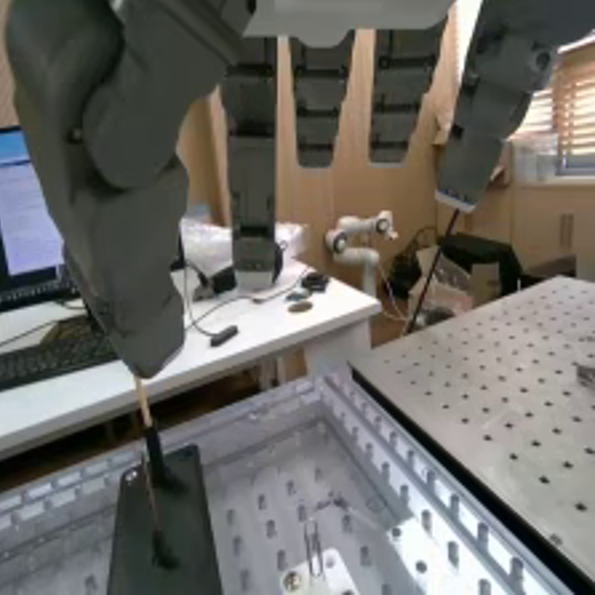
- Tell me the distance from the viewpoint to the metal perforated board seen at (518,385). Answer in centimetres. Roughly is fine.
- 37 centimetres
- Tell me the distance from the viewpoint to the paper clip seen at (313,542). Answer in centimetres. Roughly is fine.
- 25 centimetres
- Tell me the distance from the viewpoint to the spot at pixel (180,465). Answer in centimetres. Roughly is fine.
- 33 centimetres
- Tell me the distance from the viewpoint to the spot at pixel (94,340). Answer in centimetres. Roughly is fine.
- 84 centimetres
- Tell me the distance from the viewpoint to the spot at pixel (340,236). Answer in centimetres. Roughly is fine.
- 266 centimetres
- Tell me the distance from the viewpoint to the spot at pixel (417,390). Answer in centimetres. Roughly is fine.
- 39 centimetres
